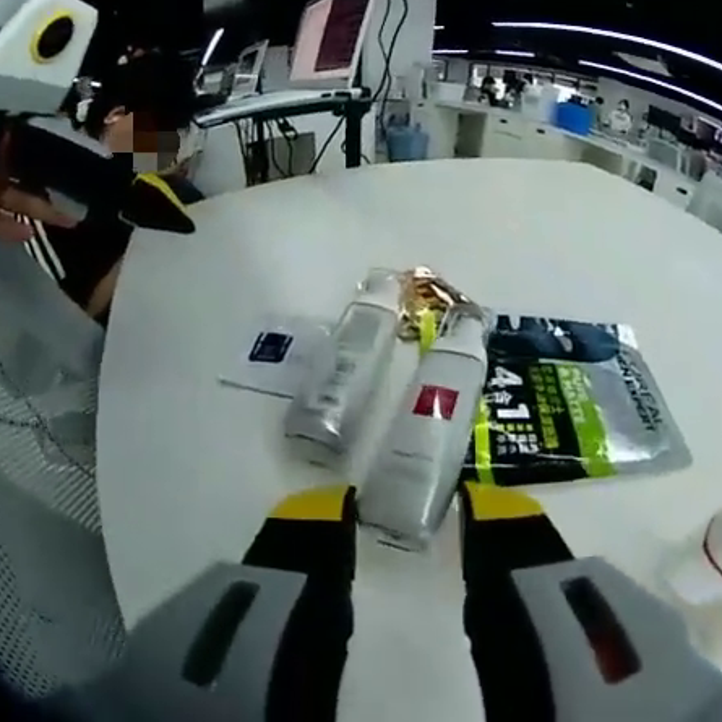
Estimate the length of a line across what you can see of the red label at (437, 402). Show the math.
True size ≈ 1.5 cm
Opposite edges: (417, 398), (455, 406)
Apparent size = √((455 − 417)² + (406 − 398)²) = 39 px
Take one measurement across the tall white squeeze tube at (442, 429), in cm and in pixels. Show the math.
True size ≈ 2.8 cm
Opposite edges: (398, 410), (467, 440)
Apparent size = √((467 − 398)² + (440 − 410)²) = 75 px
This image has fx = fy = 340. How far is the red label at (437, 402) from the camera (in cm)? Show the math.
Distance = focal length × true size ÷ apparent size = 340 × 1.5 ÷ 39 = 13.1 cm
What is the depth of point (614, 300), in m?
0.254
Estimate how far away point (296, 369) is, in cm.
17.8
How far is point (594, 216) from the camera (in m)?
0.430
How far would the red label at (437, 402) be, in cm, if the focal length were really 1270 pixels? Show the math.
Distance = focal length × true size ÷ apparent size = 1270 × 1.5 ÷ 39 = 48.8 cm
